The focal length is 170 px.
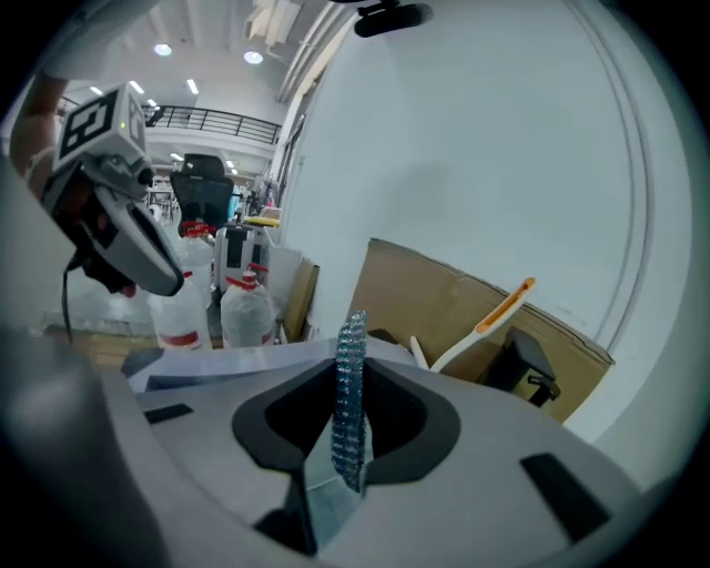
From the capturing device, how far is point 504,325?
0.692ft

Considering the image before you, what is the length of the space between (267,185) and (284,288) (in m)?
3.897

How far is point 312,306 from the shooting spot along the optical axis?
924mm

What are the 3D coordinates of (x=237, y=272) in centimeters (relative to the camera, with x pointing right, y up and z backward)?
(-73.9, 3.8, -94.3)

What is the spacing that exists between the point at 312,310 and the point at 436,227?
767mm

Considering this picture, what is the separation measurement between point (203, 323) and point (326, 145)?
1.280 m

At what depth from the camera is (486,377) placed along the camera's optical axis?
6.62 inches

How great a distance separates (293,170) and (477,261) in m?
1.928

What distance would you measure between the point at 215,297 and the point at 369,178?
119.5 centimetres

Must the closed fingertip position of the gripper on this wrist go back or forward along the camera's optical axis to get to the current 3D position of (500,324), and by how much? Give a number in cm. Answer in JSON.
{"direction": "forward", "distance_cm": 9.6}

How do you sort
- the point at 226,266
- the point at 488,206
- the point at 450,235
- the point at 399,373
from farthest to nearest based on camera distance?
the point at 226,266
the point at 450,235
the point at 488,206
the point at 399,373

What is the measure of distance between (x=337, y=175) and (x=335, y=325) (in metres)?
0.735

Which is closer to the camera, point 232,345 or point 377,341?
point 377,341

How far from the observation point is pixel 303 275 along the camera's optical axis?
93.2cm

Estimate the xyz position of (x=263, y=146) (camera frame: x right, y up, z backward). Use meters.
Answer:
(-3.178, 4.623, -4.558)

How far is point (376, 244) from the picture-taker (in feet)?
1.674

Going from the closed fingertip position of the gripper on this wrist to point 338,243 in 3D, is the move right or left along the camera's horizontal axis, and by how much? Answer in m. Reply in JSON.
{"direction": "left", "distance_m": 0.059}

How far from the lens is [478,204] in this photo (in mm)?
281

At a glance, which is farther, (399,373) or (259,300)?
(259,300)

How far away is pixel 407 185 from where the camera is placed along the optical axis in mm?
431

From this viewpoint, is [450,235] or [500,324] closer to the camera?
[500,324]

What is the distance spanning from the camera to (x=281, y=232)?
5.677ft

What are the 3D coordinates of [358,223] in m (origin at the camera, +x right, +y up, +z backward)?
(0.018, 0.205, -0.606)

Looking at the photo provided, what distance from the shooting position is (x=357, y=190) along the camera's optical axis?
2.064 ft

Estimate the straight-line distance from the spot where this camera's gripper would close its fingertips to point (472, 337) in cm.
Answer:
22.9

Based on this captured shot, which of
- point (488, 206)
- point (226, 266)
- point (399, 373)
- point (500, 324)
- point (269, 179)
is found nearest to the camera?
point (399, 373)

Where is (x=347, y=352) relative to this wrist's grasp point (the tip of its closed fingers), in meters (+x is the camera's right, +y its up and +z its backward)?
(0.003, 0.007, 0.008)
